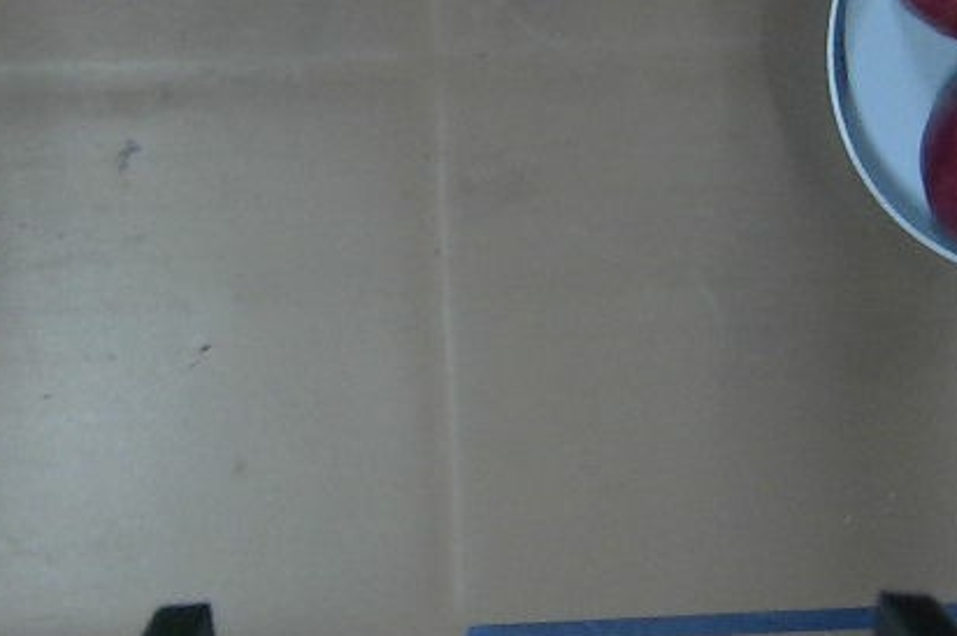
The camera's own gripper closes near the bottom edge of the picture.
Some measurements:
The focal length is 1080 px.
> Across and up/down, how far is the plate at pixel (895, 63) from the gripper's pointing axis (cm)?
Shift 15.2 cm right and 9.8 cm up.
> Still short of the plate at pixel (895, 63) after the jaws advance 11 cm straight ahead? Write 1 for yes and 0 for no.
1
